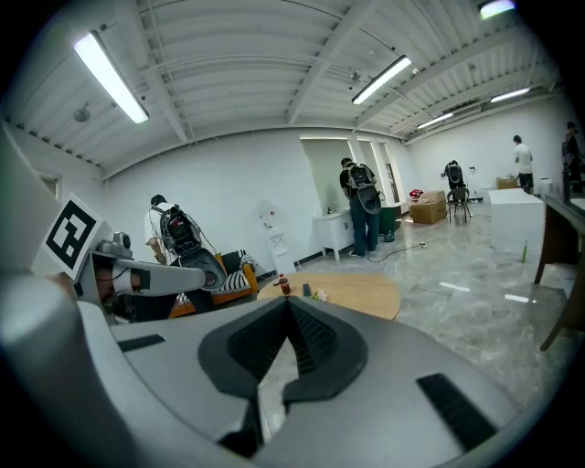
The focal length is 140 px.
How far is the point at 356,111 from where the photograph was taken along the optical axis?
2.385 m

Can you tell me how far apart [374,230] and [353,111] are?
9.086 feet

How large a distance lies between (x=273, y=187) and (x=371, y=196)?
1656 millimetres

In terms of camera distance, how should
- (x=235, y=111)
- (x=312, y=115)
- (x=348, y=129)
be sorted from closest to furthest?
(x=235, y=111) → (x=312, y=115) → (x=348, y=129)

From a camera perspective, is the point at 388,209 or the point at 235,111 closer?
the point at 235,111

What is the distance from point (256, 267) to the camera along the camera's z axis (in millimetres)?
2365

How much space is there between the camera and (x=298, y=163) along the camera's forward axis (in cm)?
256.5

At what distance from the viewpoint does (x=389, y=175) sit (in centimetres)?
378.7

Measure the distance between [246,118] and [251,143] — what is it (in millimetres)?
491

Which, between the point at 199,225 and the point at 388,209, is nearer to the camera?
the point at 199,225

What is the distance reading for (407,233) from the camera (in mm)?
2382

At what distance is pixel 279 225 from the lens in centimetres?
228.3

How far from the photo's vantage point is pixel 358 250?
2.165 metres

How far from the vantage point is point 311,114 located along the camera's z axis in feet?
7.741

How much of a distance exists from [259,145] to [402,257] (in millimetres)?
3032

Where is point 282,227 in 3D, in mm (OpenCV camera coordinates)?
(-154, -84, 2489)

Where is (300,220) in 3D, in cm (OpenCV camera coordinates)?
(16.8, -20.9, 259.8)

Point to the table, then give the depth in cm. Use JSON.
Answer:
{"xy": [361, 292], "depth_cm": 73.4}
